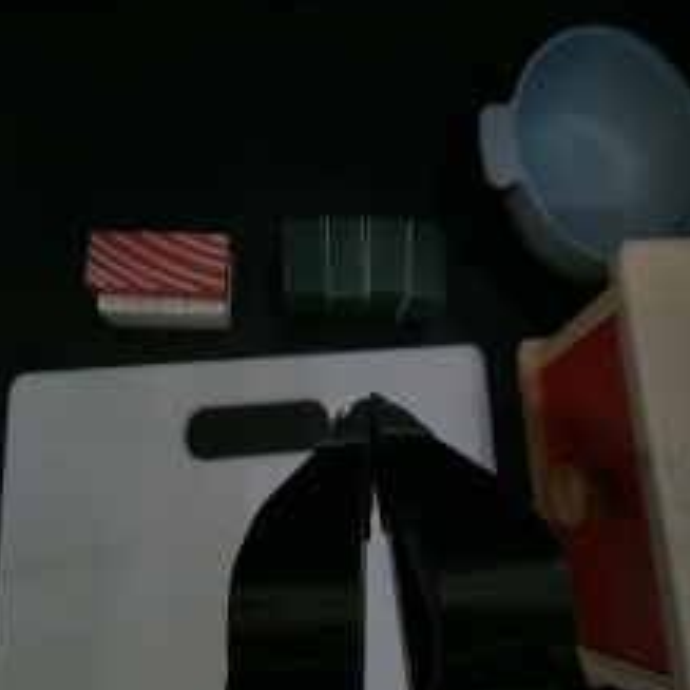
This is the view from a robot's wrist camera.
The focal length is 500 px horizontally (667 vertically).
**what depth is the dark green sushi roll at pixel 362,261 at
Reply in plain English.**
It's about 28.5 cm away.

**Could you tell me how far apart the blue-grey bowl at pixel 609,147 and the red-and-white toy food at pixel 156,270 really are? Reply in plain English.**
Straight line: 31.7 cm.

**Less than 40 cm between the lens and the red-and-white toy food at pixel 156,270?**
yes

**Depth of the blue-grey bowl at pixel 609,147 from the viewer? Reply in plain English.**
35.9 cm from the camera.

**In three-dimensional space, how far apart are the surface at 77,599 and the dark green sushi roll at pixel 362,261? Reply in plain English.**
Just about 21.1 cm.

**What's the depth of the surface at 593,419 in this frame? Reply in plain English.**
23.5 cm, roughly.

